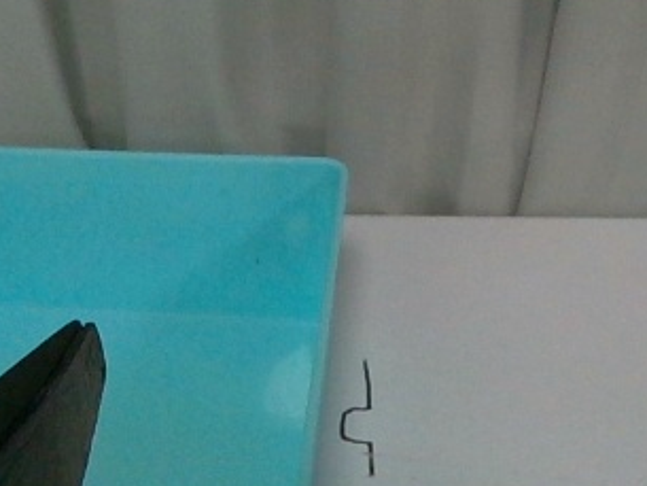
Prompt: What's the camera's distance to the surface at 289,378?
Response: Its depth is about 44.3 cm.

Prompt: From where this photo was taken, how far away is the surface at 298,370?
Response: 44.8 cm from the camera.

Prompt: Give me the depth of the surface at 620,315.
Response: Close to 48.3 cm.

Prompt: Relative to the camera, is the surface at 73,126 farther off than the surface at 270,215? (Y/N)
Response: Y

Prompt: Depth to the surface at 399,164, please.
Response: The camera is 53.2 cm from the surface at 399,164.

